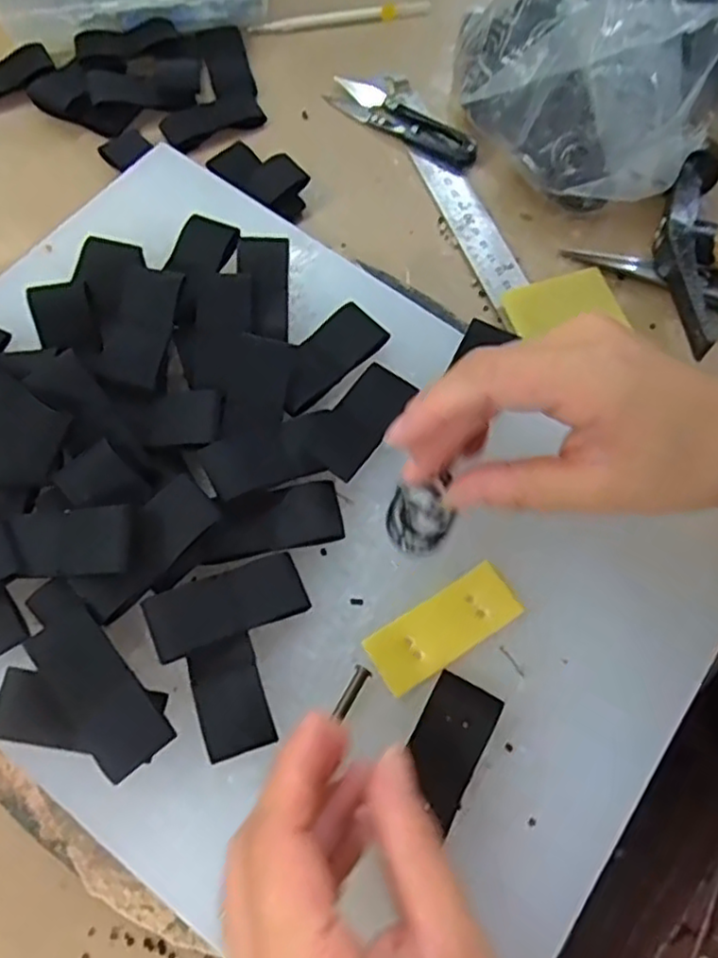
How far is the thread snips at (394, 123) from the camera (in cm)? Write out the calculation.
Opposite edges: (334, 81), (477, 154)
Actual size: about 10.0 cm
Size in pixels = sqrt((477 - 334)^2 + (154 - 81)^2) = 161 px
Focal length: about 690 px
Depth = focal length * actual size / size in pixels = 690 * 10.0 / 161 = 42.9 cm
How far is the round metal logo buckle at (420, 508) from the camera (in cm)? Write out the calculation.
Opposite edges: (447, 471), (402, 552)
Actual size: about 3.6 cm
Size in pixels = sqrt((447 - 402)^2 + (552 - 471)^2) = 93 px
Depth = focal length * actual size / size in pixels = 690 * 3.6 / 93 = 26.7 cm
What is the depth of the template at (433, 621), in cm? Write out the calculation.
Opposite edges: (376, 672), (509, 586)
Actual size: about 6.2 cm
Size in pixels = sqrt((509 - 376)^2 + (672 - 586)^2) = 158 px
Depth = focal length * actual size / size in pixels = 690 * 6.2 / 158 = 27.1 cm
